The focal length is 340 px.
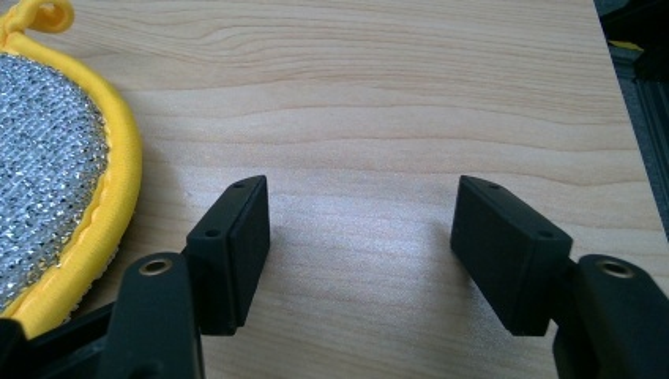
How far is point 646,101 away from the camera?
0.75 metres

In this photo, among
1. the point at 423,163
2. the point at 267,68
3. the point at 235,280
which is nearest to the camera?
the point at 235,280

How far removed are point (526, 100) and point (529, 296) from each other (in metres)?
0.10

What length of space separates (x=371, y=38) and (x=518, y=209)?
111mm

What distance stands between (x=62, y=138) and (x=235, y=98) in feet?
0.20

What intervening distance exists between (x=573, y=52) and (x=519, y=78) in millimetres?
33

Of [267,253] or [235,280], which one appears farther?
[267,253]

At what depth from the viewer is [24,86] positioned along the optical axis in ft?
0.33

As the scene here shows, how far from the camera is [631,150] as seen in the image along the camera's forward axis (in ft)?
0.41

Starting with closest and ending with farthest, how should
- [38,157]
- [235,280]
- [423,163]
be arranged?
[235,280]
[38,157]
[423,163]

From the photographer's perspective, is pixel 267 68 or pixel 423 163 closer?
pixel 423 163

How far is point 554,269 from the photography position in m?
0.06

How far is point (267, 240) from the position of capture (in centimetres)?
10.3

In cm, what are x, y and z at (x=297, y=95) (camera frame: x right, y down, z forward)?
(-1.5, -3.8, 13.8)

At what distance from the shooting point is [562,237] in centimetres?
6.3

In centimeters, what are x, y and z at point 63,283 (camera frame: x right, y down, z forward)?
(-6.2, 2.2, 7.9)

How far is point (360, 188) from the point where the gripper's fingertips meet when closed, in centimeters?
0.8

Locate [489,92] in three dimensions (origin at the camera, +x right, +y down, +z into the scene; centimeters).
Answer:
(6.4, -3.9, 13.9)

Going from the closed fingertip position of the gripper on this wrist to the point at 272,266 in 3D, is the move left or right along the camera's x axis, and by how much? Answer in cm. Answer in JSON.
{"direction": "left", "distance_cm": 2.8}

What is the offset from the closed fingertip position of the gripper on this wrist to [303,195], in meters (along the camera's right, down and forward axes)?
(-0.019, -0.005, 0.004)

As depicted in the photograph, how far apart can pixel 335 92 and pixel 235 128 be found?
4.2 centimetres

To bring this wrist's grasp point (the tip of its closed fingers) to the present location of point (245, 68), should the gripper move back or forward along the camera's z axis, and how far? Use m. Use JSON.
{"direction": "forward", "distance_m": 0.033}

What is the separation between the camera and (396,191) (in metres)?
0.12

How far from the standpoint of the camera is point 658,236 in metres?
0.11

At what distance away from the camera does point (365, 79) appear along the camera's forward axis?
0.14 meters

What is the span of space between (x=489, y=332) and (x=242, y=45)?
14.6 centimetres

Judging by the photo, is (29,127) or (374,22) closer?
(29,127)
